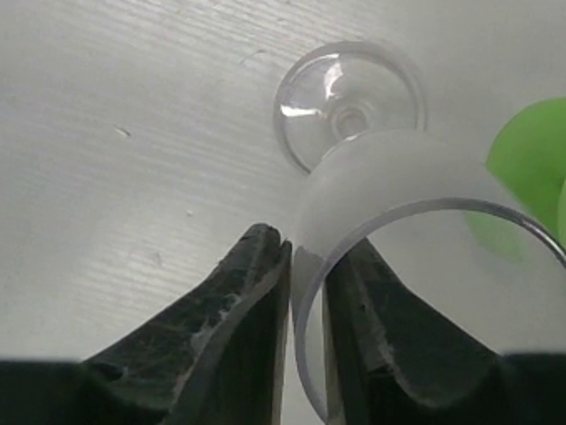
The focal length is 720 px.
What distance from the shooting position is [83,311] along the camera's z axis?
35.8 centimetres

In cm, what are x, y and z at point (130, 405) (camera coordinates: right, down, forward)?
(-0.9, 1.1, 4.2)

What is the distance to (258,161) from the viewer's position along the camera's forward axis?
340mm

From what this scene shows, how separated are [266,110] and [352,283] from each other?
0.780 ft

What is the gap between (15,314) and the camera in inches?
14.20

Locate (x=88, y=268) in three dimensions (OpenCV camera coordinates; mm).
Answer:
(-93, 26, 354)

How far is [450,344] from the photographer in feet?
0.272

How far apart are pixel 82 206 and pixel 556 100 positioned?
0.756 ft

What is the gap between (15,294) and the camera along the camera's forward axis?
359mm

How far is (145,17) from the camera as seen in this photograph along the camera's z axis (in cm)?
33.1

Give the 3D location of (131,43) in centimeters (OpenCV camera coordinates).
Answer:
(-7.0, -7.9, 33.3)

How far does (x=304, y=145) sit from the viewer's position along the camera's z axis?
1.105 ft

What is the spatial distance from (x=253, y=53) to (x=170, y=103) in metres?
0.046

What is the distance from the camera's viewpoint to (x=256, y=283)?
0.105 metres

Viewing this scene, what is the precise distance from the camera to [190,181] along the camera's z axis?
0.344 metres

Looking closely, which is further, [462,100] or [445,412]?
[462,100]

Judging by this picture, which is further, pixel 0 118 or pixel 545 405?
pixel 0 118

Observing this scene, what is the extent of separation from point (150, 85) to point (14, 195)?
8.5 centimetres

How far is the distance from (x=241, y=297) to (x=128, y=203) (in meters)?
0.258

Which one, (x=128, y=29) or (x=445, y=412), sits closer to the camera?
(x=445, y=412)
